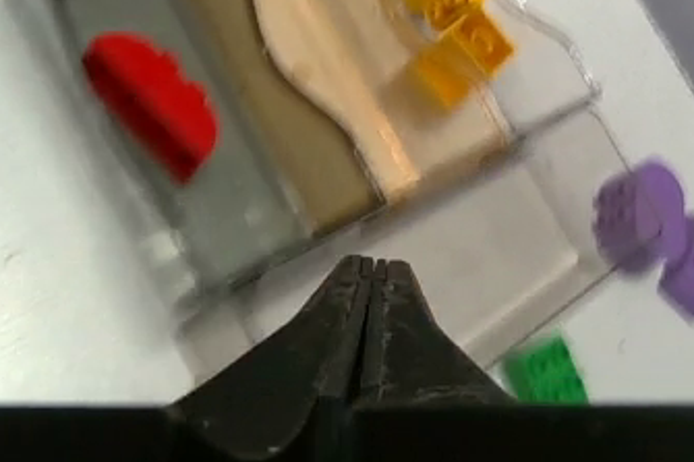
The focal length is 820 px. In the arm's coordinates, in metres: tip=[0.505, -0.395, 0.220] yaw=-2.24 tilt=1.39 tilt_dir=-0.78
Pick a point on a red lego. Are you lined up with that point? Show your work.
Red lego: at (139, 81)
Where the gripper would land if it went straight down: (116, 438)
Error right in the picture ≈ -0.022 m, after correcting for the viewing angle (in raw pixels, the point is right of the landing spot)
Error up in the picture ≈ 0.126 m
Picture right, in the arm's axes = (cos(yaw), sin(yaw)) = (cos(-2.24), sin(-2.24)) = (-0.620, -0.784)
Picture up, in the arm's axes = (-sin(yaw), cos(yaw)) = (0.784, -0.620)
Move = error right × picture right + error up × picture up = -0.022 × (-0.620, -0.784) + 0.126 × (0.784, -0.620) = (0.112, -0.061) m
Goal = tip + move = (0.505, -0.395) + (0.112, -0.061) = (0.617, -0.456) m
Length of the move = √(0.112² + (-0.061)²) = 0.128 m
Lined up (within 0.02 m)? 0.128 ≥ 0.02, so no
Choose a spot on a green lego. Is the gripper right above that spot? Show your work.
Green lego: at (539, 376)
Where the gripper would land if it went straight down: (116, 438)
Error right in the picture ≈ 0.187 m
Error up in the picture ≈ 0.044 m
Picture right, in the arm's axes = (cos(yaw), sin(yaw)) = (cos(-2.24), sin(-2.24)) = (-0.620, -0.784)
Picture up, in the arm's axes = (-sin(yaw), cos(yaw)) = (0.784, -0.620)
Move = error right × picture right + error up × picture up = 0.187 × (-0.620, -0.784) + 0.044 × (0.784, -0.620) = (-0.081, -0.174) m
Goal = tip + move = (0.505, -0.395) + (-0.081, -0.174) = (0.424, -0.569) m
Length of the move = √((-0.081)² + (-0.174)²) = 0.192 m
Lined up (within 0.02 m)? 0.192 ≥ 0.02, so no
